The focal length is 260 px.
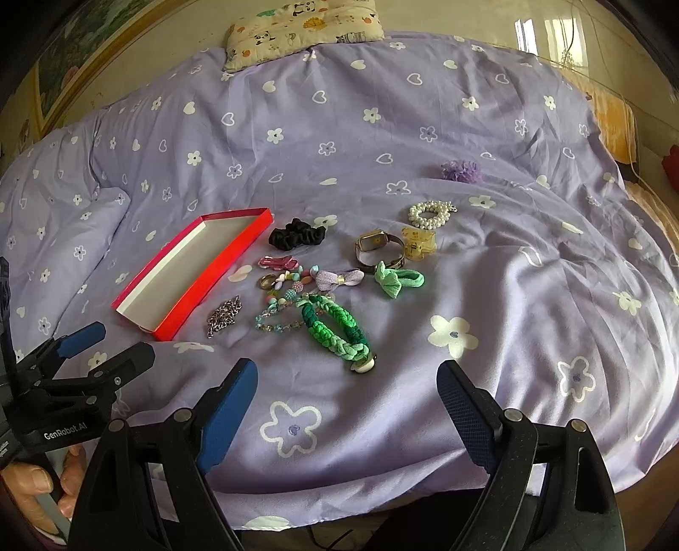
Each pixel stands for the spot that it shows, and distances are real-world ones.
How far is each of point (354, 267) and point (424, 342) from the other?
13.9 centimetres

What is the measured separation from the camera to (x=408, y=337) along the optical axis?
7.68 inches

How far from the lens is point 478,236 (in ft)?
0.975

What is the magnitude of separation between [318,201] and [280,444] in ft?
1.261

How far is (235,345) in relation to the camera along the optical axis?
240 millimetres

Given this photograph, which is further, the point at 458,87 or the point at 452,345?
the point at 458,87

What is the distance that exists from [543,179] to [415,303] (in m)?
0.512

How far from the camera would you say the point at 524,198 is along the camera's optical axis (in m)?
0.341

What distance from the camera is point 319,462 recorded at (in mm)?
142

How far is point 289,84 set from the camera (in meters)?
0.503

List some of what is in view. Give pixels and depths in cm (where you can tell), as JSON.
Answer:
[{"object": "purple tie", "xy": [461, 170]}, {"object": "watch", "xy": [375, 244], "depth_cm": 31.6}, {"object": "yellow clip", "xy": [418, 246], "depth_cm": 28.3}, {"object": "lilac bow", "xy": [340, 278], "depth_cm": 26.2}, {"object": "green bow", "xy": [397, 280], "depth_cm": 23.8}, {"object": "pearl band", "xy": [429, 214]}]

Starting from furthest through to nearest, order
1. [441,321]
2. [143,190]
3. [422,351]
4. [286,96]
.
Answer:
1. [143,190]
2. [286,96]
3. [441,321]
4. [422,351]

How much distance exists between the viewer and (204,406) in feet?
0.244

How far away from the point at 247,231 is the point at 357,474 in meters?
0.363

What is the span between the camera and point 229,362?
216 millimetres

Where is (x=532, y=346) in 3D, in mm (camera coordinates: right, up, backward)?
(155, -46, -173)

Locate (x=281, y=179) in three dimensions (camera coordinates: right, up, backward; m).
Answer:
(-0.140, 0.247, -0.528)

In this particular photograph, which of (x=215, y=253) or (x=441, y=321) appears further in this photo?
(x=215, y=253)
